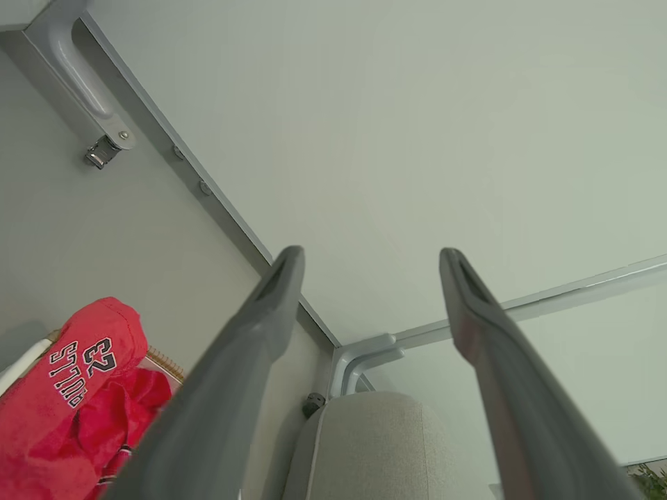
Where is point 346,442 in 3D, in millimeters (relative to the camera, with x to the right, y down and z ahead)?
(28, 396, 669)

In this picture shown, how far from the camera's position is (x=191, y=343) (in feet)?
2.21

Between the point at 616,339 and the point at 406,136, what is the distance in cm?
81.4

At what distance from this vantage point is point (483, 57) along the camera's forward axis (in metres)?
0.55

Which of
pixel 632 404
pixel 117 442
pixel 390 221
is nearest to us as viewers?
pixel 117 442

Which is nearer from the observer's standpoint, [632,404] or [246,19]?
[246,19]

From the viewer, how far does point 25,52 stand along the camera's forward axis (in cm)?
57.4

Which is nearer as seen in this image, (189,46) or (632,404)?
(189,46)

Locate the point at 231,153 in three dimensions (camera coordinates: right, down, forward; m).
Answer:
(-0.209, -0.200, 0.726)

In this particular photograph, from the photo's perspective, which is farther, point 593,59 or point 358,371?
point 358,371

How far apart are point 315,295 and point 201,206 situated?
360 millimetres

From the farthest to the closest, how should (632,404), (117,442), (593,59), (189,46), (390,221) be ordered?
(632,404) → (390,221) → (189,46) → (593,59) → (117,442)

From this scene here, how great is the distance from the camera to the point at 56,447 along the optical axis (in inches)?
12.94

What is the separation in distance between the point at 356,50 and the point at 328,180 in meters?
0.25

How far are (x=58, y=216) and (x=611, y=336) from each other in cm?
126.1

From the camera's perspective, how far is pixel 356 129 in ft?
2.19

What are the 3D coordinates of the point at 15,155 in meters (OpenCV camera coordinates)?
(-0.475, -0.142, 0.524)

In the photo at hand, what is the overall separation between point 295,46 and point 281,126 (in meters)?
0.14

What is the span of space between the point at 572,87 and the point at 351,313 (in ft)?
2.31

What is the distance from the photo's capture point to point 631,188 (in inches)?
24.27

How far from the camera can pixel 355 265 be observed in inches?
33.31

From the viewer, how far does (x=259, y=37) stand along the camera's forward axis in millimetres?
604

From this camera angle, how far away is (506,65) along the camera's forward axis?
1.808 ft
